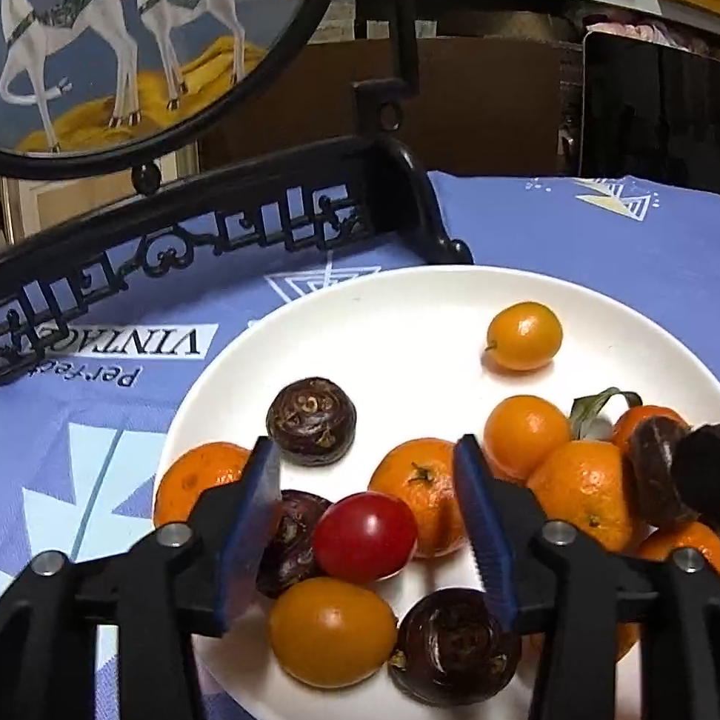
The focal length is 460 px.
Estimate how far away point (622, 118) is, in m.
0.801
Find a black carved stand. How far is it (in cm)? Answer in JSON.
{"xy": [154, 264], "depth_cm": 28.3}
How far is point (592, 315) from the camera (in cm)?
23.4
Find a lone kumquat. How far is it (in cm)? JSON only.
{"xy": [524, 338], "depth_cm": 21.7}
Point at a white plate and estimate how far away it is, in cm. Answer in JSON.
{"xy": [658, 352], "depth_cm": 20.6}
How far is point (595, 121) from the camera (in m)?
0.822
